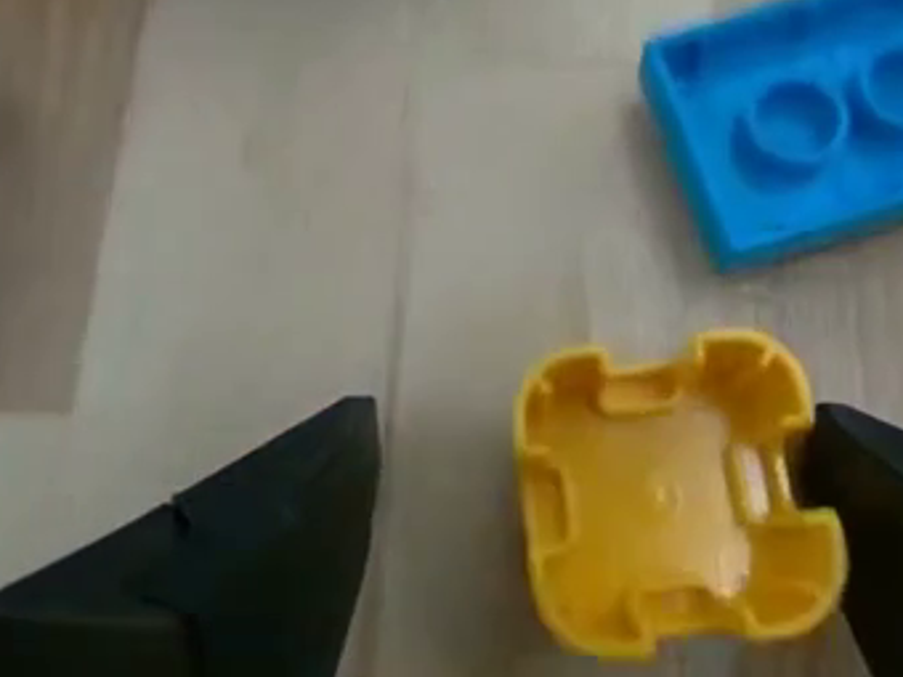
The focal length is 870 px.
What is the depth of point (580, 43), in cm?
12.9
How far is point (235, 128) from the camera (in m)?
0.127
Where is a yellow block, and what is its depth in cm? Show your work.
Pixel: (678, 495)
Edges: (662, 361), (696, 635)
Size in the image = sqrt((696 - 662)^2 + (635 - 361)^2) = 276 px
Real size: about 3.0 cm
Distance from the camera = focal length * real size / size in the image = 870 * 3.0 / 276 = 9.5 cm
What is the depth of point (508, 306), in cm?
11.8
